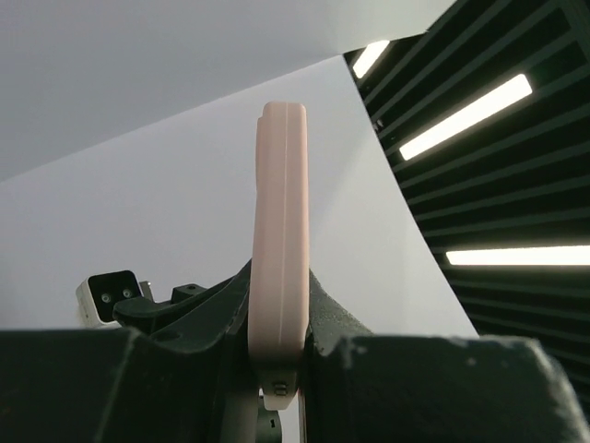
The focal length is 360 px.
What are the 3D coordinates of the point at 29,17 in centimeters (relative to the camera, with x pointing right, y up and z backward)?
(-29.4, 23.2, -40.0)

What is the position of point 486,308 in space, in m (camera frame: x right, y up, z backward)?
(1.473, -0.633, -2.741)

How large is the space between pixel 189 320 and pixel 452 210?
2.768 meters

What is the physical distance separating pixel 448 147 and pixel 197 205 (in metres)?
2.048

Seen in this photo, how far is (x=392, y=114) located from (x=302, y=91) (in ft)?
7.033

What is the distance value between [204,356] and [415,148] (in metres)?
2.834

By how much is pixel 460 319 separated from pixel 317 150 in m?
0.573

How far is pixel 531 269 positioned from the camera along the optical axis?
2181 millimetres

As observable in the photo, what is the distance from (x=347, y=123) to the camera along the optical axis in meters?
0.946

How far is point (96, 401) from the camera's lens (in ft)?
0.101

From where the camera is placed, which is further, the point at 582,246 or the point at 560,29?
the point at 582,246

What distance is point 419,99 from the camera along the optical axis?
98.20 inches

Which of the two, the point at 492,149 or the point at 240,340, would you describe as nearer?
the point at 240,340

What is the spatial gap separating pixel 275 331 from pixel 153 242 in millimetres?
769

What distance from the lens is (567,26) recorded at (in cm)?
144.0

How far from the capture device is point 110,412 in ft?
0.100

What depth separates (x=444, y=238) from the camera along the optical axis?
2903mm

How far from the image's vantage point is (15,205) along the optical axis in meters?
0.738

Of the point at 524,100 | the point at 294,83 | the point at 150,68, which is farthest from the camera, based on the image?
the point at 524,100

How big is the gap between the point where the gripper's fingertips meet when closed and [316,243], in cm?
74.1

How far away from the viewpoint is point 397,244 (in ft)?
3.089

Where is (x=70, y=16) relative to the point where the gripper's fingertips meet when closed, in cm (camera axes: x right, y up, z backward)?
(-25.8, 26.4, -27.3)

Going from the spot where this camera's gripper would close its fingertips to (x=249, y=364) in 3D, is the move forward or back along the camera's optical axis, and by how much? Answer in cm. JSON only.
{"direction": "back", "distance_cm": 6.4}

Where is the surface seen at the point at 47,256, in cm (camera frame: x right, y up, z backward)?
(-50.5, -6.3, -73.7)

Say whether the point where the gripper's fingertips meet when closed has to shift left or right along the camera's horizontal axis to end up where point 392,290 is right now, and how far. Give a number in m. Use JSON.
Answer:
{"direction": "right", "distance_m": 0.256}

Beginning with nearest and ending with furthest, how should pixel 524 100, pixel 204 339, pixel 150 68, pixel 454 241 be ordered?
pixel 204 339 < pixel 150 68 < pixel 524 100 < pixel 454 241

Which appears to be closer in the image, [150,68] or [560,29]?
[150,68]
